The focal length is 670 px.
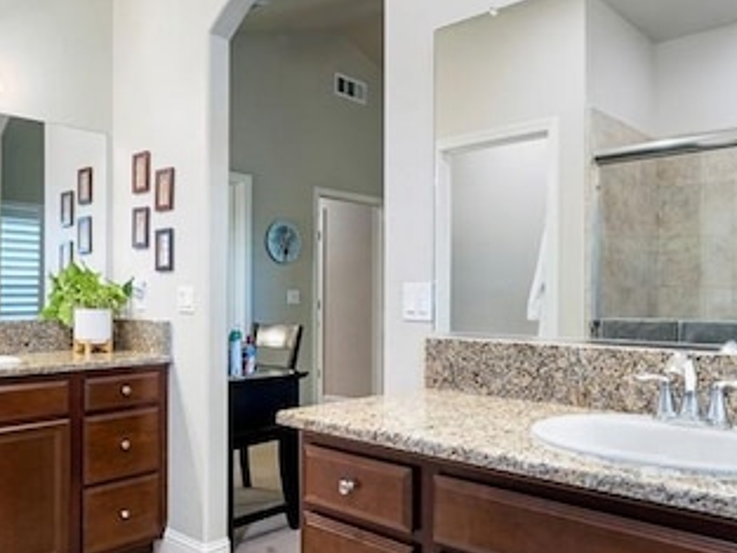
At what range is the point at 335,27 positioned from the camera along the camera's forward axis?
18.9 ft

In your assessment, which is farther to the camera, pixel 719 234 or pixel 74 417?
pixel 74 417

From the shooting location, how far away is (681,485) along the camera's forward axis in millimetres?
944

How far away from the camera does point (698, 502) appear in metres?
0.92

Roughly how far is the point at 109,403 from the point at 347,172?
3726 mm

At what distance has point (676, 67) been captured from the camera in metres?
1.59

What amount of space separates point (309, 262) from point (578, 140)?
415 cm

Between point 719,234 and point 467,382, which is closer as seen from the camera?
point 719,234

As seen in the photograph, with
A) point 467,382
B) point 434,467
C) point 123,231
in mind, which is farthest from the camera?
point 123,231

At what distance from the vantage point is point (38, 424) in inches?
102

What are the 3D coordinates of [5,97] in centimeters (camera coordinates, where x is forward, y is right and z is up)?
(310, -161, 79)

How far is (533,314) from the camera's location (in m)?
1.83

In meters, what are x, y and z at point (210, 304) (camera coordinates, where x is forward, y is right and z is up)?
(2.87, -0.67, -0.13)

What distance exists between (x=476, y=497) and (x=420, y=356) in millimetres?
879

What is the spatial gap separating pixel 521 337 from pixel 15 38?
2.70 metres

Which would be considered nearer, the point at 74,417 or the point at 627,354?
the point at 627,354

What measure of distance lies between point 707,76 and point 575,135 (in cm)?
33

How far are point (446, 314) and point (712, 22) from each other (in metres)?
1.01

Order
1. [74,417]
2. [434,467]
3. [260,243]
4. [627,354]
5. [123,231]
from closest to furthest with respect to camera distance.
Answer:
[434,467]
[627,354]
[74,417]
[123,231]
[260,243]

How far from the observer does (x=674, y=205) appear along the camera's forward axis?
5.19ft

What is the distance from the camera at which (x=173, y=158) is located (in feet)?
10.1

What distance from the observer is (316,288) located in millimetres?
5811

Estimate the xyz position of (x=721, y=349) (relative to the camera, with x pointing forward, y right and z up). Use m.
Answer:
(1.46, 0.80, -0.17)
